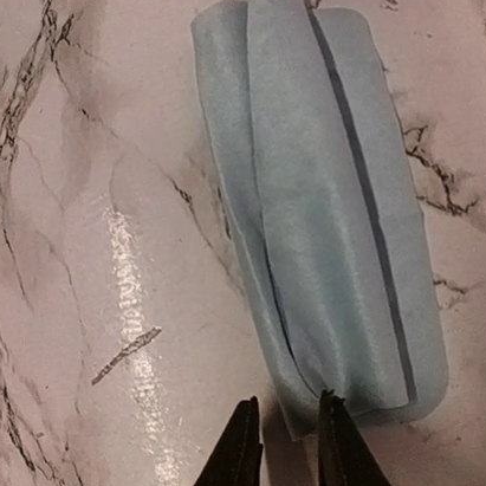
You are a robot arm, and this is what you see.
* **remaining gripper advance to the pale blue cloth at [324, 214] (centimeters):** 3
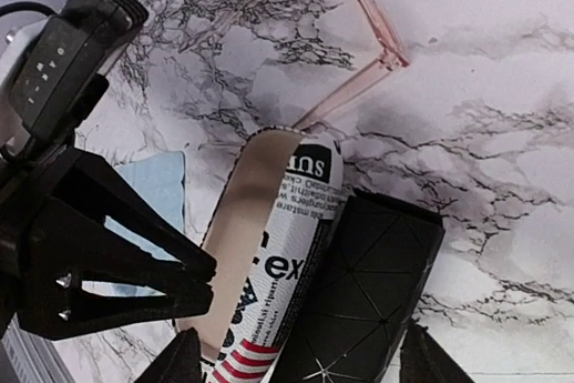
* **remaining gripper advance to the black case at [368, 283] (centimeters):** 7
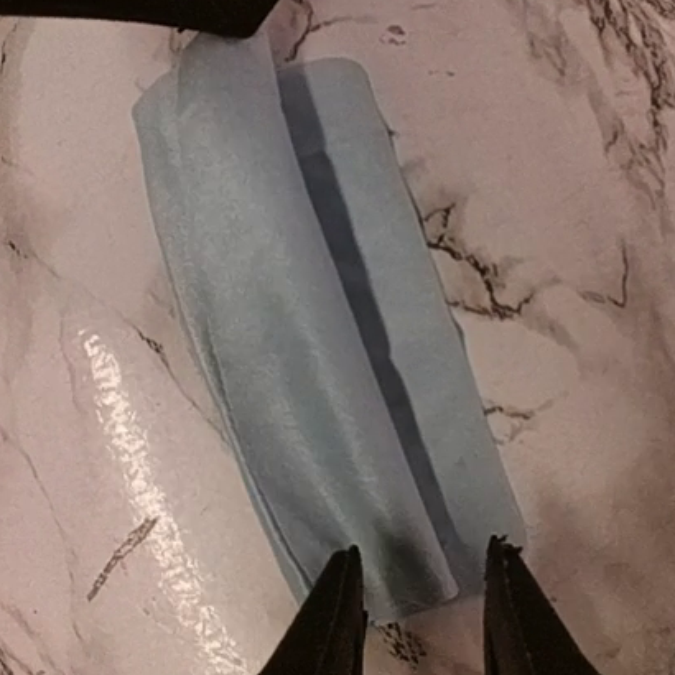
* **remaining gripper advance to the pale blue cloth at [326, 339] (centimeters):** 4
